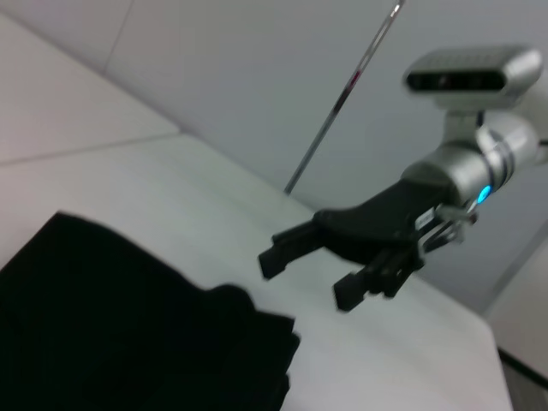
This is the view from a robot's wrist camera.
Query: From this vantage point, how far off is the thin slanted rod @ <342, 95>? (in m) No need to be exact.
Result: 0.82 m
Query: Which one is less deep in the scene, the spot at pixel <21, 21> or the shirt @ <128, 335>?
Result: The shirt @ <128, 335>
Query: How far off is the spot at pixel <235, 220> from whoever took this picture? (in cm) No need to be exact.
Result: 68 cm
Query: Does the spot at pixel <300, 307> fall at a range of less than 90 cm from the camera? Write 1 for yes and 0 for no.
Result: 1
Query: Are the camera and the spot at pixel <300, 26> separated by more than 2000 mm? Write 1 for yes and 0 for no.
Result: 0
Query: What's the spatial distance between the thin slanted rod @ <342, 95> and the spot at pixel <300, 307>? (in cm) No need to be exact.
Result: 39 cm
